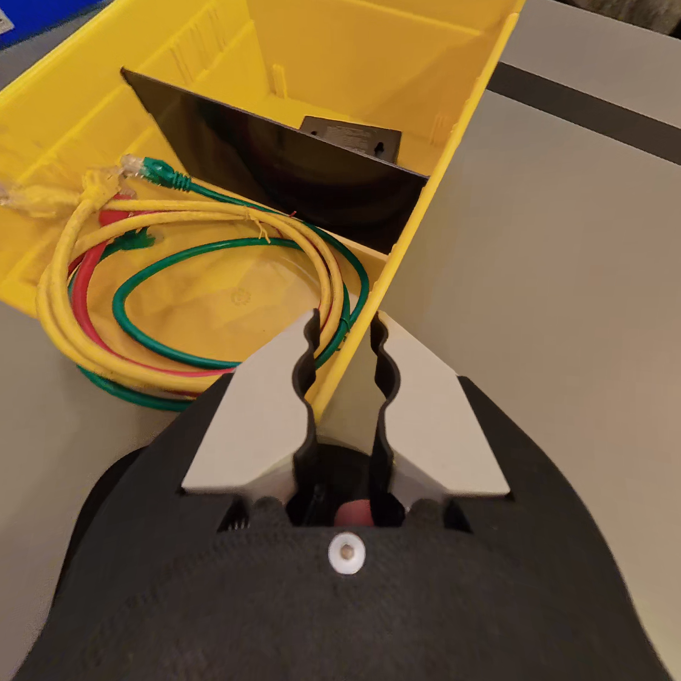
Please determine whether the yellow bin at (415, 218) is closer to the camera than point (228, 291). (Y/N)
Y
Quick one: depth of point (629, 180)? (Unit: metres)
0.262 metres
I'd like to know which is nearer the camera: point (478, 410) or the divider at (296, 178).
point (478, 410)
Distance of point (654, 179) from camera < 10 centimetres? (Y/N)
N
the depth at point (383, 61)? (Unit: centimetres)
23.8 centimetres
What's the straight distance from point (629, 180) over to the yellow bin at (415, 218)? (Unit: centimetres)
26.9 centimetres
